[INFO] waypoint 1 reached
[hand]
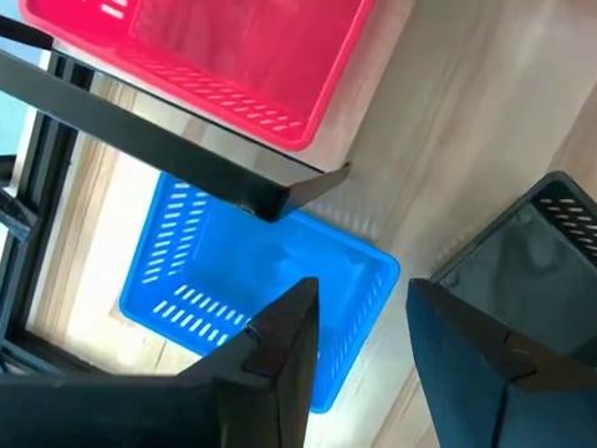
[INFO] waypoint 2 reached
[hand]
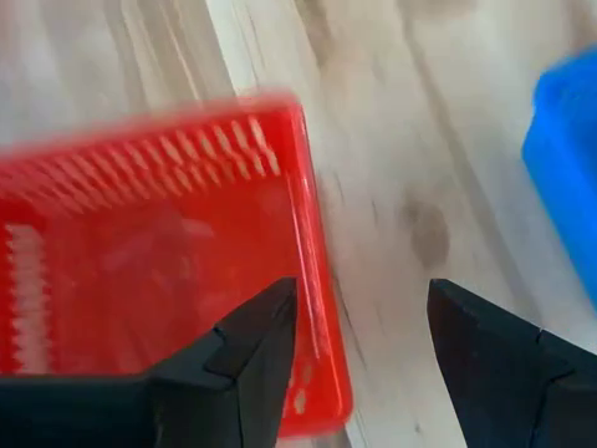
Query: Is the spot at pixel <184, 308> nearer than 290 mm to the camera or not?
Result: Yes.
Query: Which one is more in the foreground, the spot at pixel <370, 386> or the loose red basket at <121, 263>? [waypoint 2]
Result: spot at pixel <370, 386>
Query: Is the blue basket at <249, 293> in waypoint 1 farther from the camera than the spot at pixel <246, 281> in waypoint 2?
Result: Yes.
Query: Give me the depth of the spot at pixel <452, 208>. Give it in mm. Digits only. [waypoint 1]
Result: 268
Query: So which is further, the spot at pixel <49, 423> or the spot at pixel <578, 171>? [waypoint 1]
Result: spot at pixel <578, 171>
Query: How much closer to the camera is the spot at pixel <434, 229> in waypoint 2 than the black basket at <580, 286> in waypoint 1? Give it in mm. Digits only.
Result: 67
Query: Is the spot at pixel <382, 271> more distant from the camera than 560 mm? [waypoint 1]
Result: No.
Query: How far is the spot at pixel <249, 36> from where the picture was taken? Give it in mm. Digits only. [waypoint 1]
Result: 236
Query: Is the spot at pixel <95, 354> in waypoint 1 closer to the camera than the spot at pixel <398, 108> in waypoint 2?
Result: No.
